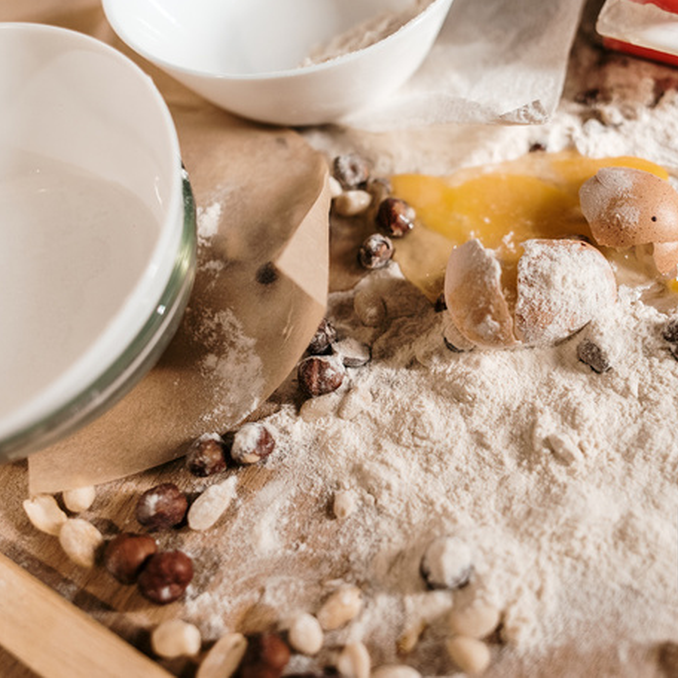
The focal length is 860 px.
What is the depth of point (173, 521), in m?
0.276
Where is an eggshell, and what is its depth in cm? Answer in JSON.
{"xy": [631, 208], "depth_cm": 29.4}
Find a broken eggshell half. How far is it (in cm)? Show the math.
Pixel: (538, 292)
Opposite edges: (446, 301), (616, 283)
Apparent size = √((616 - 446)² + (301 - 283)²) = 171 px
Physical size ≈ 5.6 cm
Depth = focal length × physical size / apparent size = 860 × 5.6 / 171 = 28.2 cm
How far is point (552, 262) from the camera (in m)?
0.286
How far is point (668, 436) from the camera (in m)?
0.275
